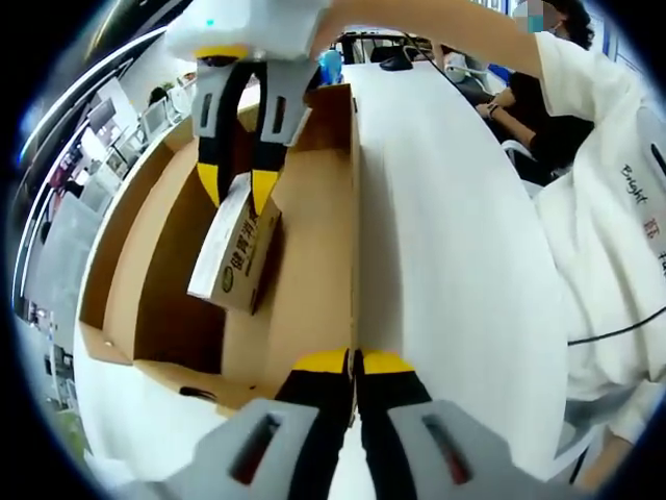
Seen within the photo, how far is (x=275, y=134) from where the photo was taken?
12.6 cm

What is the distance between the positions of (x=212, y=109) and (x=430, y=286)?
8.69 inches

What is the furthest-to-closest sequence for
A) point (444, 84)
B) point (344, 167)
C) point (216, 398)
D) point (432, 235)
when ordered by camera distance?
1. point (444, 84)
2. point (344, 167)
3. point (432, 235)
4. point (216, 398)

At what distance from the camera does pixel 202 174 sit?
138 millimetres

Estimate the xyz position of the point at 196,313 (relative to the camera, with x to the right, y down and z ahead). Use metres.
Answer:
(-0.138, 0.054, 0.158)

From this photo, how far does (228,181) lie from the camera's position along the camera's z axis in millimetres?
160

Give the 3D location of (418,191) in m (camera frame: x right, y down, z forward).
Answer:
(0.077, -0.068, 0.226)

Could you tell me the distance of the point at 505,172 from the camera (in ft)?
0.74

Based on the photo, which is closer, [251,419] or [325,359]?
[251,419]

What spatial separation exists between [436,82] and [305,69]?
0.47 metres

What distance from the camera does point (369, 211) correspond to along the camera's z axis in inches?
8.71

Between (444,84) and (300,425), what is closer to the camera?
(300,425)

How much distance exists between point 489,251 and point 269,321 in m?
0.22

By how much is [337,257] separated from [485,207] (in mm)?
171

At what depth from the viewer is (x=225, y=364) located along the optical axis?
0.16 meters

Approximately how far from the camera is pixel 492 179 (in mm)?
223

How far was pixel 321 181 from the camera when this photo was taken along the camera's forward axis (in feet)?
0.80

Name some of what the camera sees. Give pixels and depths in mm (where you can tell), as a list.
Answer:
- black cable (614, 333)
- open shoe box (312, 271): 194 mm
- white table (447, 260): 187 mm
- white shirt (593, 208)
